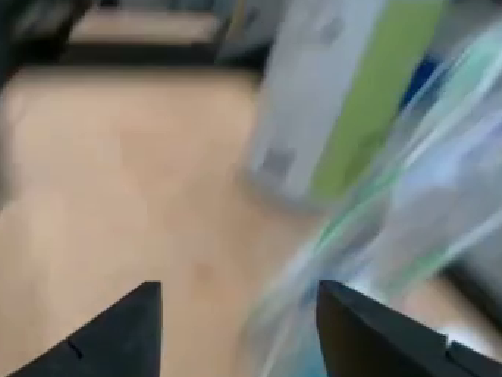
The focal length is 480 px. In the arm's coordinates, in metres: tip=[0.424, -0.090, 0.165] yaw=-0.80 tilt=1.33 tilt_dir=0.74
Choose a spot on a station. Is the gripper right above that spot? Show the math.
Station: at (454, 172)
Going straight down, the gripper lands: below the picture
Gap right in the picture ≈ 0.112 m
Gap up in the picture ≈ 0.111 m
Picture right, in the arm's axes = (cos(yaw), sin(yaw)) = (cos(-0.80), sin(-0.80)) = (0.697, -0.717)
Picture up, in the arm's axes = (-sin(yaw), cos(yaw)) = (0.717, 0.697)
Move = gap right × picture right + gap up × picture up = 0.112 × (0.697, -0.717) + 0.111 × (0.717, 0.697) = (0.158, -0.003) m
New position = tip + move = (0.424, -0.090) + (0.158, -0.003) = (0.582, -0.093) m
Length of the move = √(0.158² + (-0.003)²) = 0.158 m
Lined up (within 0.02 m)? 0.158 ≥ 0.02, so no
